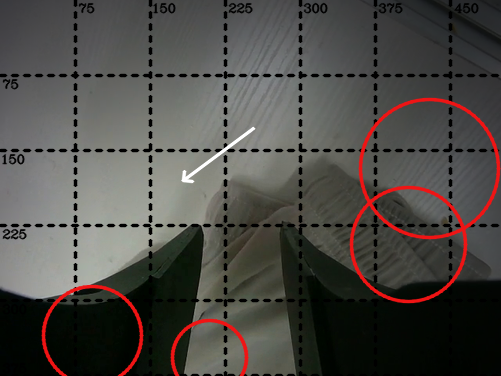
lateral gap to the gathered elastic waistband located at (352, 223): Right: 2.3 inches
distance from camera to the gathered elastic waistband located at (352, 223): 6.5 inches
